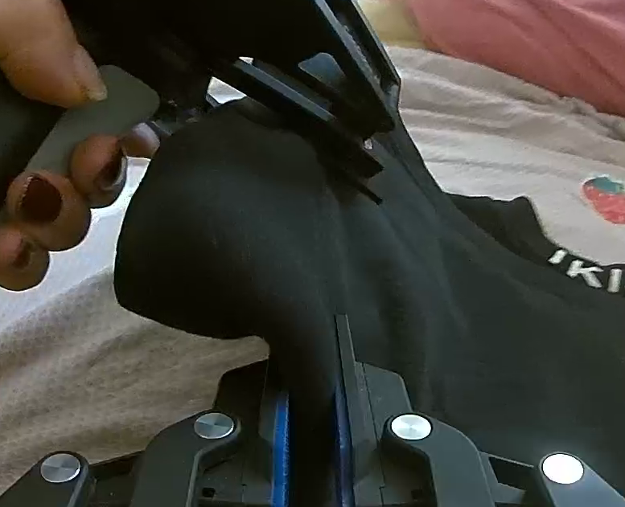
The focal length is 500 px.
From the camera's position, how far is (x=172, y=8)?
9.4 cm

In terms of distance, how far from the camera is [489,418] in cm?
17.3

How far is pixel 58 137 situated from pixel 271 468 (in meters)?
0.08

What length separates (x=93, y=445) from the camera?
0.16 m

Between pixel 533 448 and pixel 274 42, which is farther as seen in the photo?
pixel 533 448

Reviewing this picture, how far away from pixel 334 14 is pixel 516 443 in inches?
6.27

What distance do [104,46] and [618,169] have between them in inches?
17.21

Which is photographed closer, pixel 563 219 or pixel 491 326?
pixel 491 326

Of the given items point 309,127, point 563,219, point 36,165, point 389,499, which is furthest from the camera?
point 563,219

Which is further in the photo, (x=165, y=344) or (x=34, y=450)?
(x=165, y=344)

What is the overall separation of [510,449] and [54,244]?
0.16 metres

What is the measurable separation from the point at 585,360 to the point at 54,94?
23.4cm

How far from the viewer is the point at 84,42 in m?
0.10

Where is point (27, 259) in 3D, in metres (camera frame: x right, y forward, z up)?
(-0.059, 0.091, -0.002)

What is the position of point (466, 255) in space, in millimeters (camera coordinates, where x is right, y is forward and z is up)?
(79, 246, -2)

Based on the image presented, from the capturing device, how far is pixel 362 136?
162 mm

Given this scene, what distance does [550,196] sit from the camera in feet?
1.14

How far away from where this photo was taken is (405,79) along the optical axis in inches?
16.82

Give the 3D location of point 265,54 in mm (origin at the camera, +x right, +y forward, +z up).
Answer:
(-11, 113, 48)

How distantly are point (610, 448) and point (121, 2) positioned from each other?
0.745 feet

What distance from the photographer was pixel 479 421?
171 mm

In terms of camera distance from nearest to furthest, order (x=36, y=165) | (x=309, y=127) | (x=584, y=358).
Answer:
1. (x=36, y=165)
2. (x=309, y=127)
3. (x=584, y=358)

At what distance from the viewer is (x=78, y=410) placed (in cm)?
17.5
